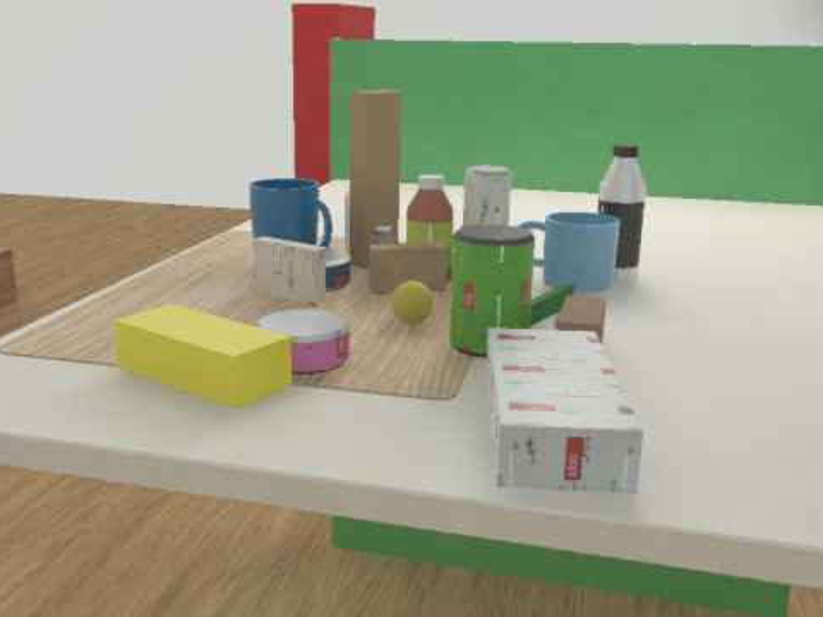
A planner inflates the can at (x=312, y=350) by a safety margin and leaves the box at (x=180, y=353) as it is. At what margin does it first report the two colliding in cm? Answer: 1.2 cm
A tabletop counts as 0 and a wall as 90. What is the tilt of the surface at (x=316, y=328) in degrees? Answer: 2°
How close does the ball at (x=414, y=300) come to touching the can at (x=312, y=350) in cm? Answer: 8.6 cm
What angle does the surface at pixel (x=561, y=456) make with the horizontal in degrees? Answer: 90°
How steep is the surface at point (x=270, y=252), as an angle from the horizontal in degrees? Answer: 89°
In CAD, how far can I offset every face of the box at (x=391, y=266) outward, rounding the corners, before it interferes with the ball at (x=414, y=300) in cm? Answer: 8.5 cm
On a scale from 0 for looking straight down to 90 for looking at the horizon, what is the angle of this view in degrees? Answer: 73°
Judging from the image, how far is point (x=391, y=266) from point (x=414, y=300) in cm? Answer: 12.7 cm
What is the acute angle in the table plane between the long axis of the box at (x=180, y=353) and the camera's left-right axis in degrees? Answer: 35°
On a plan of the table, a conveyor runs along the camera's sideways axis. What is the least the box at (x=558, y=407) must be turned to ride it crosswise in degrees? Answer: 2°
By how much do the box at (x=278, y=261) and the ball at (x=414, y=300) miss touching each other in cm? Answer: 9.2 cm
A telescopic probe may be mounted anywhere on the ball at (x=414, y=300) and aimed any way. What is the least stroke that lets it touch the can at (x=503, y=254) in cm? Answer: 4.0 cm
